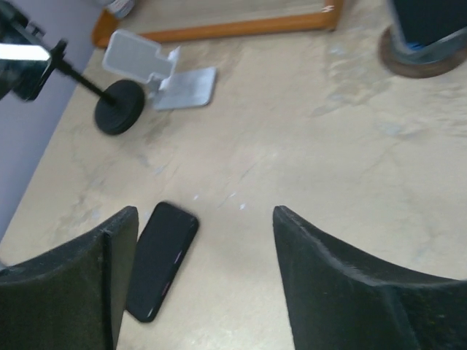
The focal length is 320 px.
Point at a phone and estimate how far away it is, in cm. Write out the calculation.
Position in the image: (169, 231)
Edges: (130, 313), (180, 209)
Size in the image = sqrt((180 - 130)^2 + (313 - 209)^2) = 115 px
Real size: about 15.0 cm
Distance from the camera = focal length * real size / size in the image = 320 * 15.0 / 115 = 41.7 cm
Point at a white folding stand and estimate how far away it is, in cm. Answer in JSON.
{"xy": [180, 90], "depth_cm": 50.9}
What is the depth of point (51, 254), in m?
0.090
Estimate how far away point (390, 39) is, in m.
0.365
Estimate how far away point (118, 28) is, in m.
0.675
